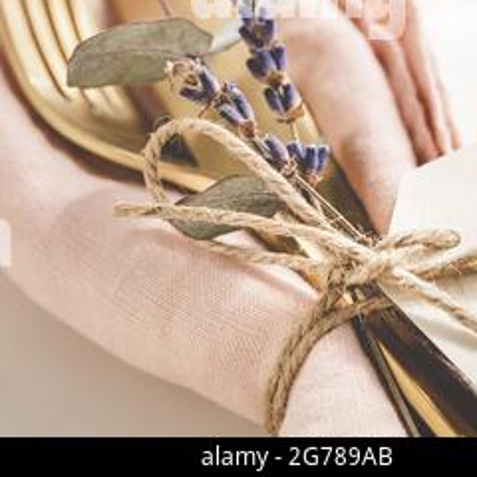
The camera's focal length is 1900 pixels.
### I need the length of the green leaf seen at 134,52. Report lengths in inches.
1.1 inches.

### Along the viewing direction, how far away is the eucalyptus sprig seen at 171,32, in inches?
Close to 15.1 inches.

